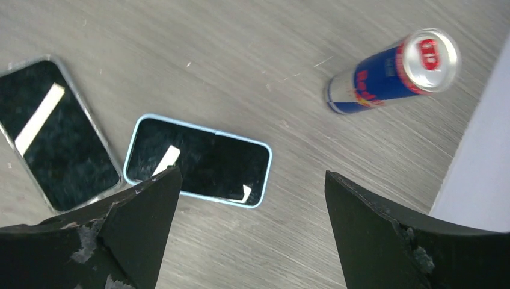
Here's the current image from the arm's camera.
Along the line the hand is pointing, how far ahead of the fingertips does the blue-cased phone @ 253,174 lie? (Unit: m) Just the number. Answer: 0.082
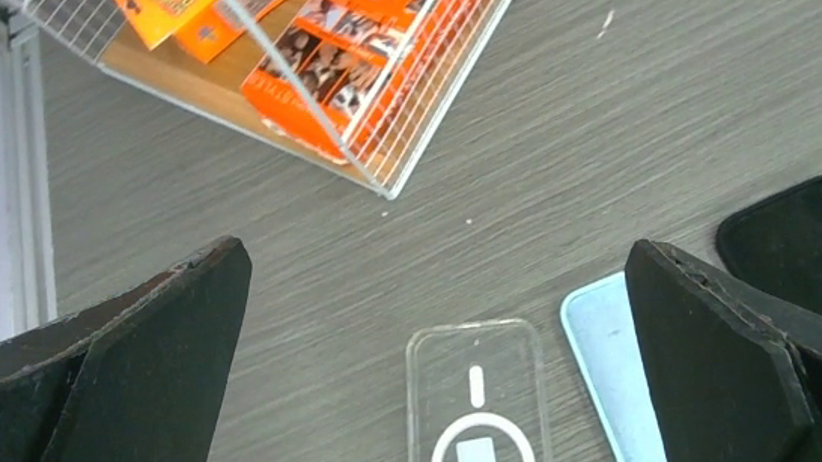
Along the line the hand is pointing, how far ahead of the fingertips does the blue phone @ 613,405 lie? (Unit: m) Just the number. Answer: 0.041
